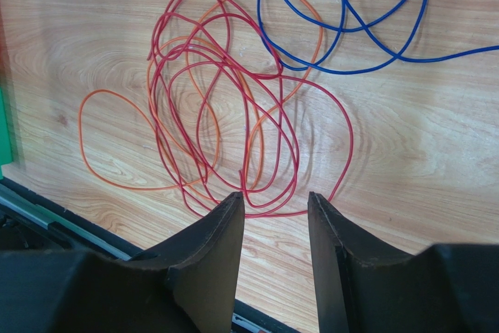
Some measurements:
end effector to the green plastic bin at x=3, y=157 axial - 6.7 in
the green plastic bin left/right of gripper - left
